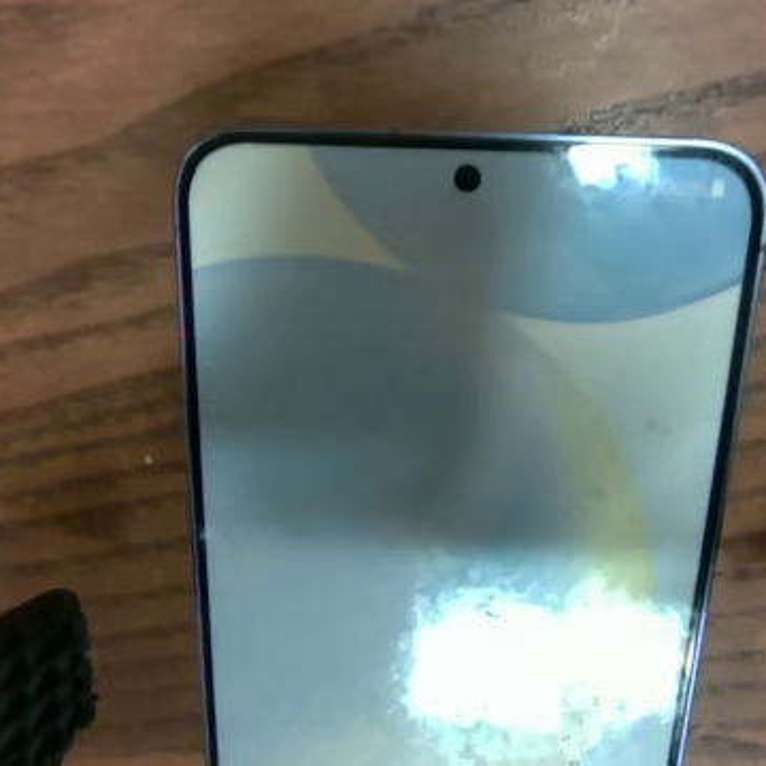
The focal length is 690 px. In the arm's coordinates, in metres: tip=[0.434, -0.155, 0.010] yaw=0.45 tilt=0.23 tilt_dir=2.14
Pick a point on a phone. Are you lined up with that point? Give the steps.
Phone: at (464, 407)
Going straight down, the gripper lands at: (418, 602)
Gap right in the image: about 0.006 m
Gap up in the image: about 0.030 m
Image right, in the arm's axes = (cos(yaw), sin(yaw)) = (cos(0.45), sin(0.45)) = (0.900, 0.435)
Image up, in the arm's axes = (-sin(yaw), cos(yaw)) = (-0.435, 0.900)
Move = gap right * image right + gap up * image up = 0.006 * (0.900, 0.435) + 0.030 * (-0.435, 0.900) = (-0.008, 0.030) m
Target = tip + move = (0.434, -0.155) + (-0.008, 0.030) = (0.426, -0.125) m
Length of the move = sqrt((-0.008)^2 + 0.030^2) = 0.031 m
Lined up (within 0.02 m)? 0.031 >= 0.02, so no
